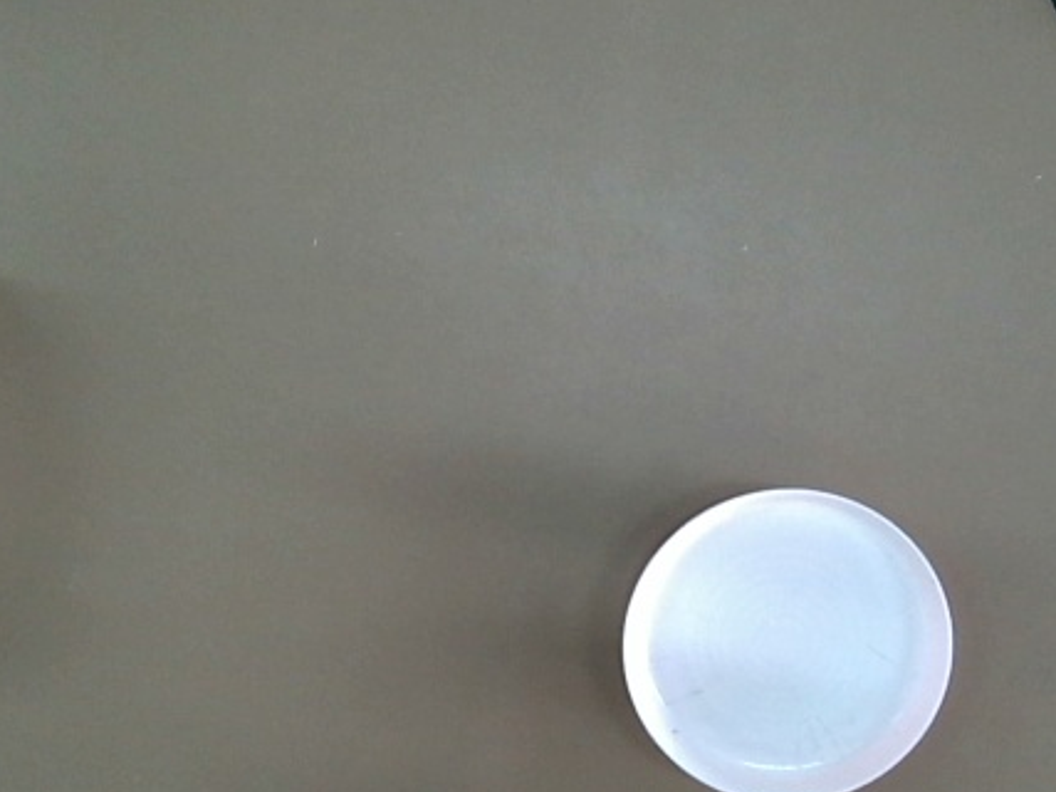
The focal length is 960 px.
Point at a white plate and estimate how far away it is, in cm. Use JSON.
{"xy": [790, 619], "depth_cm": 55.3}
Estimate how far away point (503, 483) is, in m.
0.557
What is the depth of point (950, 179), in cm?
51.4
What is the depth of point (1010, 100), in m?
0.506
